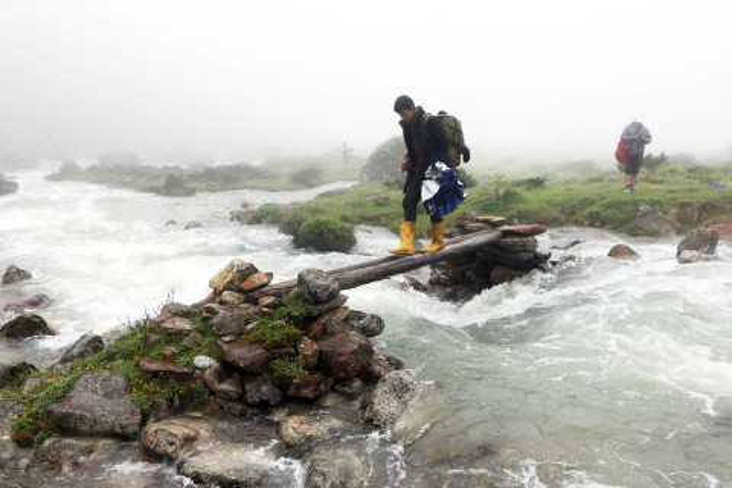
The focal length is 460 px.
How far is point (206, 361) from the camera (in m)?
6.814
